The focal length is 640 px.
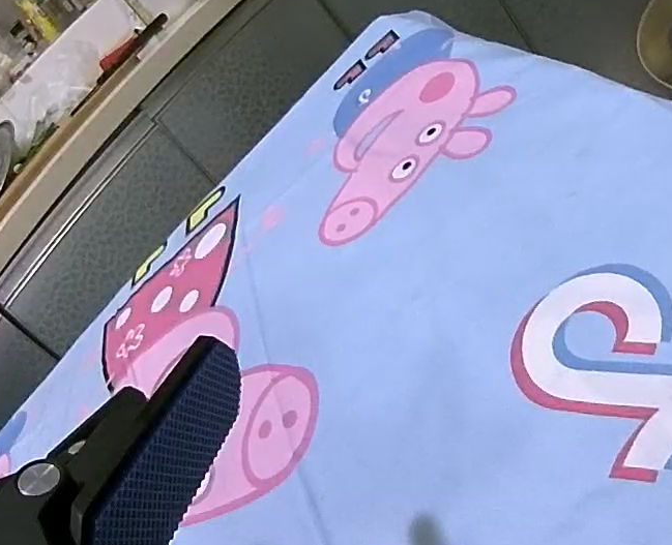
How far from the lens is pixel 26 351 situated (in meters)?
0.91

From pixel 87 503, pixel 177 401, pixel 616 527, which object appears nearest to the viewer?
pixel 87 503

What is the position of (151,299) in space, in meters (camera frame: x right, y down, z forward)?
(-0.176, 0.029, 0.587)

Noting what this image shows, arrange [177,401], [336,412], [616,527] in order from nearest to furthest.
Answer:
[177,401] → [616,527] → [336,412]

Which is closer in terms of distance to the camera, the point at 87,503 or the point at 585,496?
the point at 87,503

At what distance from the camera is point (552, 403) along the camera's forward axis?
248 millimetres

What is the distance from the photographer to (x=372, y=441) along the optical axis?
30.3cm

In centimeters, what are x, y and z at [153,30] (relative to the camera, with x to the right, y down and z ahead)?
(-34.0, -40.6, 103.4)

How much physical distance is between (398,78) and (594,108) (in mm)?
229

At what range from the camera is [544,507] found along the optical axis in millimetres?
224

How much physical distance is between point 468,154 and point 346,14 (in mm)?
791

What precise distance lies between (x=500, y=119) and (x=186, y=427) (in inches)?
12.98

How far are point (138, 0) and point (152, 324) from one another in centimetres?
89.9

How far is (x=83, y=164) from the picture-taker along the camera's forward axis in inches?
36.35

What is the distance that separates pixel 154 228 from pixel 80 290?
0.16 meters

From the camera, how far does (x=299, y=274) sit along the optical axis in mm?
432

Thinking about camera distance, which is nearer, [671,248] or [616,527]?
[616,527]

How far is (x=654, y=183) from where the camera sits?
0.27 meters

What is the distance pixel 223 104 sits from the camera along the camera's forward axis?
1030 millimetres

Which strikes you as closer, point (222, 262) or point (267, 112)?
point (222, 262)

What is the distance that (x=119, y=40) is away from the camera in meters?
1.33

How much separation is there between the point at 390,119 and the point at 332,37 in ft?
2.31

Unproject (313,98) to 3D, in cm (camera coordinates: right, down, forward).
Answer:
(-2.6, -17.2, 61.8)
